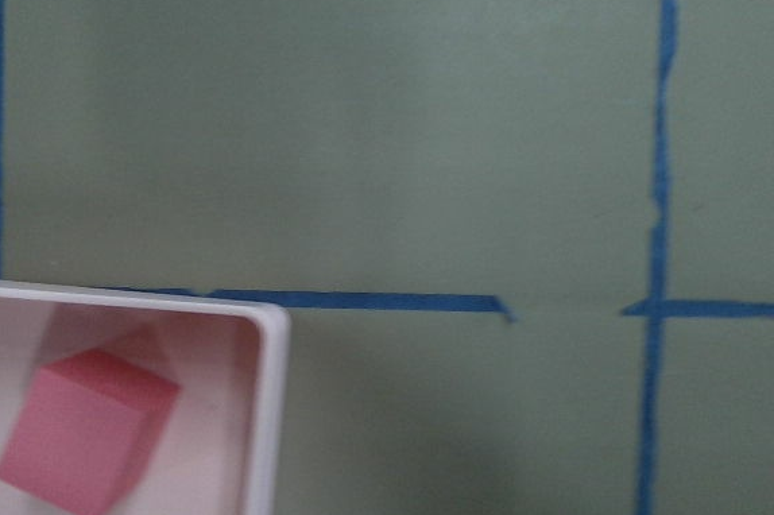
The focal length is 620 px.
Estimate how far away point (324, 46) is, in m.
0.37
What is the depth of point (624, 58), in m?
0.36
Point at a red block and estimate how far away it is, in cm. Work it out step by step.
Pixel: (95, 411)
Opposite edges: (54, 503), (118, 359)
Apparent size = √((118 − 54)² + (503 − 359)²) = 158 px
True size ≈ 8.2 cm
Depth = focal length × true size ÷ apparent size = 620 × 8.2 ÷ 158 = 32.2 cm
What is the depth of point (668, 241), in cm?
35.6
